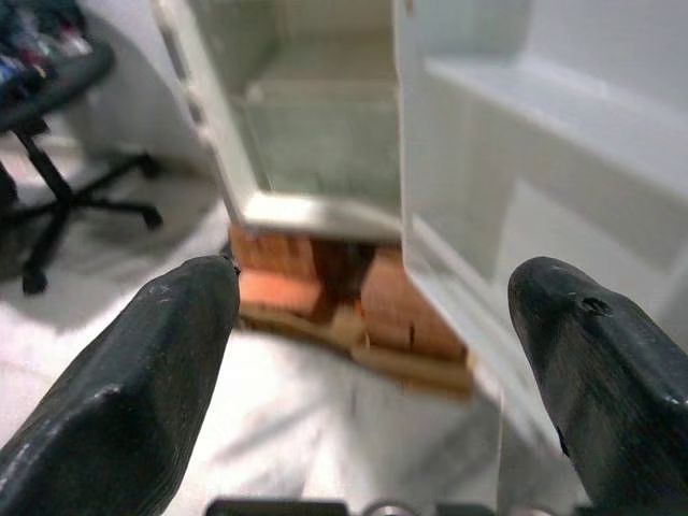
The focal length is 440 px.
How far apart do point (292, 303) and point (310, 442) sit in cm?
28.9

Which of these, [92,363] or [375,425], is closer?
[92,363]

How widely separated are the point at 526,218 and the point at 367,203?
1.430 feet

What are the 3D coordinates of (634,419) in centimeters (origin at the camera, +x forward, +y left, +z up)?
(6.2, -4.1, -2.3)

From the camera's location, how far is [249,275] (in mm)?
1027

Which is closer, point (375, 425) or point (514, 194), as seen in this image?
point (514, 194)

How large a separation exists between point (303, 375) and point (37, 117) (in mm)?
829

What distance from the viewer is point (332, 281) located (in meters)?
1.021

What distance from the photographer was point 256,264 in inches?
40.16

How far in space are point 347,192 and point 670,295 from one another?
65.8 centimetres

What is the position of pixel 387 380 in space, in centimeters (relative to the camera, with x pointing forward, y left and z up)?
(88.4, -8.1, -24.7)

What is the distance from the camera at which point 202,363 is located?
7.9 centimetres

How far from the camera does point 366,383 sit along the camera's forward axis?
2.901ft

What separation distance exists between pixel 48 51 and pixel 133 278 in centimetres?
59.4

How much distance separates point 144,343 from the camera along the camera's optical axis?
63 millimetres

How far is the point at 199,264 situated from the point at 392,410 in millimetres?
821

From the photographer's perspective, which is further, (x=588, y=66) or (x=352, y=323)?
(x=352, y=323)

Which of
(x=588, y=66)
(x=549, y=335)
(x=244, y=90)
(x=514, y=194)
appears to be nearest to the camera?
(x=549, y=335)

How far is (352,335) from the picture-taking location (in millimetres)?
946

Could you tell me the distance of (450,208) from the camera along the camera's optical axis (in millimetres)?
546

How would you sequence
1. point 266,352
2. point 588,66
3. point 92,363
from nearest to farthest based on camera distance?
1. point 92,363
2. point 588,66
3. point 266,352

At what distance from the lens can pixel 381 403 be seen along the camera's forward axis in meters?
0.855

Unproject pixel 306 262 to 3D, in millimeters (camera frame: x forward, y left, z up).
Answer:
(965, 91, -8)
